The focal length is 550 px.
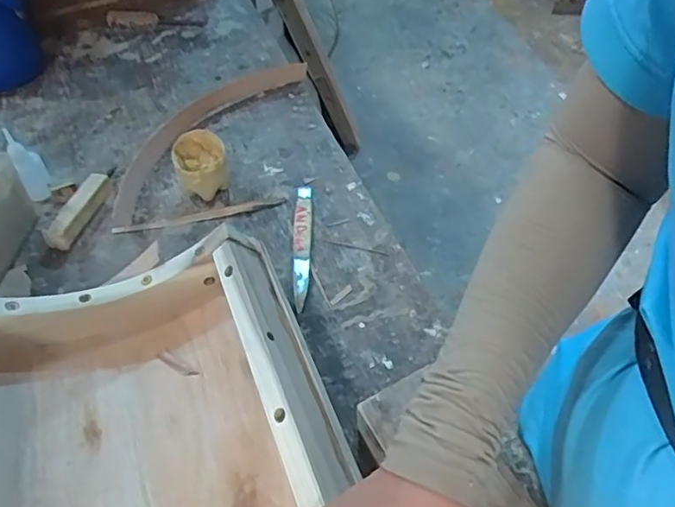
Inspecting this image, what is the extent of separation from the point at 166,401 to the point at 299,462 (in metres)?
0.155

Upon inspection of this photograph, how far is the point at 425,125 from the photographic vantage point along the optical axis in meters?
2.074

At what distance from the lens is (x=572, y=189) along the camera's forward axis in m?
0.320

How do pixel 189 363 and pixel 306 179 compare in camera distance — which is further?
pixel 306 179

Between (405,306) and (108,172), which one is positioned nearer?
(405,306)

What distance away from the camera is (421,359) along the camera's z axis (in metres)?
0.482

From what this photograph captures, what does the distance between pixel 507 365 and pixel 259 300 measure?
0.207m

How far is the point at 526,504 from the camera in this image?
0.345 m

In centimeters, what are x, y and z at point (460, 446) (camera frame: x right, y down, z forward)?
(6.1, 9.5, 27.6)

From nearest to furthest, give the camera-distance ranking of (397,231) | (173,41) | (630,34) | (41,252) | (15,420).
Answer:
(630,34) < (15,420) < (41,252) < (173,41) < (397,231)

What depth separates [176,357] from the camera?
471 mm

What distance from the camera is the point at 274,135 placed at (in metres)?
0.686

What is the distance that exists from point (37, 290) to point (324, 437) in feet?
1.107

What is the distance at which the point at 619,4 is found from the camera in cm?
27.0

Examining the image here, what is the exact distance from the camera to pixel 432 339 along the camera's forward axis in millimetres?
494

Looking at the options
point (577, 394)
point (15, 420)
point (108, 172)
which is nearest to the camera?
point (577, 394)

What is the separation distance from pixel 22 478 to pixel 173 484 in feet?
0.344

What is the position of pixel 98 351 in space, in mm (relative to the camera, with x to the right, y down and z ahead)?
(-203, 83, 471)

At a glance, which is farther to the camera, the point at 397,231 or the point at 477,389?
the point at 397,231

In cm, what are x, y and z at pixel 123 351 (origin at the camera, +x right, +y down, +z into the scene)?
(-18.4, 8.5, 47.6)

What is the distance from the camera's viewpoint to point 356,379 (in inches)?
18.58

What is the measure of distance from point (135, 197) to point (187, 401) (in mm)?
278

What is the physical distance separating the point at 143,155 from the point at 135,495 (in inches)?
14.76
